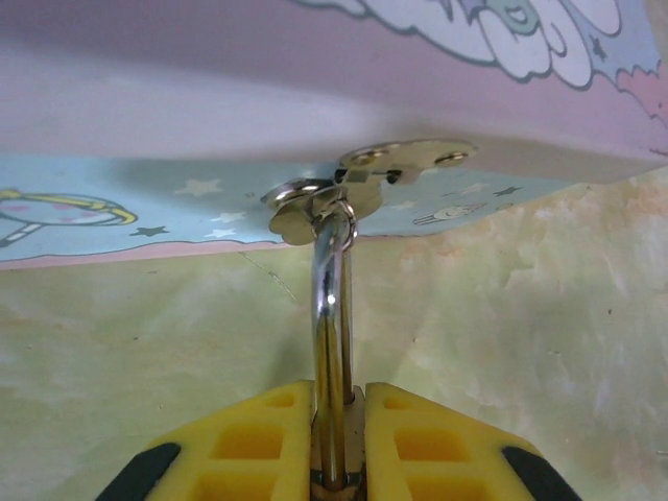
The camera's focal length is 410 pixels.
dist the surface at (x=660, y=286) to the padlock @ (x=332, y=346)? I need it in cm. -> 28.6 centimeters
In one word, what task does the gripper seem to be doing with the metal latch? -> Unlocking
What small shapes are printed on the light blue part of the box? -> Small stars are printed on the light blue part.
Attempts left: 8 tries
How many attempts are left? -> 8 tries
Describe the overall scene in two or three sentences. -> A yellow gripper with two fingers is positioned at a shiny metal shackle hooked through the latch of a pastel box. The box is decorated with cartoon artwork in pink, purple and light blue. It rests on a mottled pale green and cream surface.
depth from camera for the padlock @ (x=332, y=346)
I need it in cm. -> 6.8 centimeters
